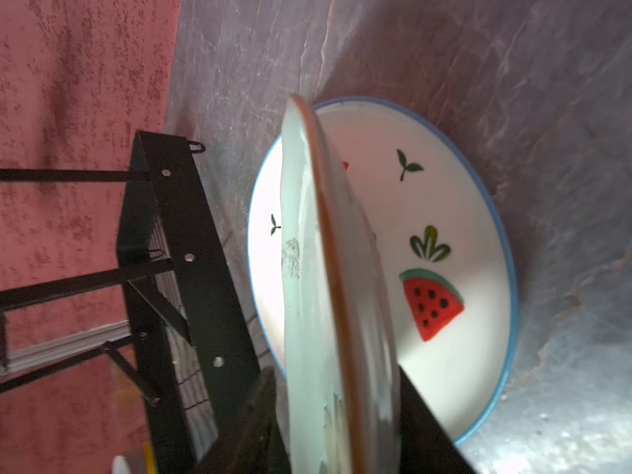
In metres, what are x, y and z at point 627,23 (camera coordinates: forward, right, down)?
(0.086, 0.108, -0.070)

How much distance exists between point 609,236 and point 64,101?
57.9 cm

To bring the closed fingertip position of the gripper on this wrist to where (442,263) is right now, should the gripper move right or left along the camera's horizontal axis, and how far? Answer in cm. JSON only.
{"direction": "right", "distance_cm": 6.1}

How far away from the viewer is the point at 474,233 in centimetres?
11.8

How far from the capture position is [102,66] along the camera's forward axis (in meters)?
0.382

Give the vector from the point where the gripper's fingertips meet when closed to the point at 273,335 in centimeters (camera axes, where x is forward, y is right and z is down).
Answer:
(13.7, -3.9, 3.0)

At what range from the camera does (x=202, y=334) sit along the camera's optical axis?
0.240m

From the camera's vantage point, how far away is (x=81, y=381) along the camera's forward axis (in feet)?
2.487

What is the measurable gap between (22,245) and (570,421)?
0.764 m

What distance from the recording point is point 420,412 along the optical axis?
0.235 ft

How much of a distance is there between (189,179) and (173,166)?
0.021 m

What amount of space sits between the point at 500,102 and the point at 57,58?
0.504 metres

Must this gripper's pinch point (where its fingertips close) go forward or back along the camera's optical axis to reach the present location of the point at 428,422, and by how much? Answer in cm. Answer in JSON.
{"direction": "back", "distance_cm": 2.7}

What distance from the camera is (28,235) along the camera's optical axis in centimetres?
50.8

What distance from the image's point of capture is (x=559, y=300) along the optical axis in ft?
0.354

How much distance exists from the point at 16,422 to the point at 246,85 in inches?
36.46

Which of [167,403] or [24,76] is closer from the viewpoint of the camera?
[24,76]

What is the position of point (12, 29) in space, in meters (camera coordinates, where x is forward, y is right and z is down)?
(0.317, -0.348, -0.223)

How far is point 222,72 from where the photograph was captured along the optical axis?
29.2cm

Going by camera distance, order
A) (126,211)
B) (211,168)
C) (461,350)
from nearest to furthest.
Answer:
(461,350) → (211,168) → (126,211)

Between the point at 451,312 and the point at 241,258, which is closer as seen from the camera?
the point at 451,312

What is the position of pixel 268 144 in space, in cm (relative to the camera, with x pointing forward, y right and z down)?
(24.5, -4.3, -7.9)

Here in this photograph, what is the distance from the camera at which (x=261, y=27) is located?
233 millimetres

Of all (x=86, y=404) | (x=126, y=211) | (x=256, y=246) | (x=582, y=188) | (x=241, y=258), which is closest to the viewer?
(x=582, y=188)

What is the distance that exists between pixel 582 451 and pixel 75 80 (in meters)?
0.592

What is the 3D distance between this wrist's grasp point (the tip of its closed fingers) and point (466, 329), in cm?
7.7

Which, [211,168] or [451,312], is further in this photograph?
[211,168]
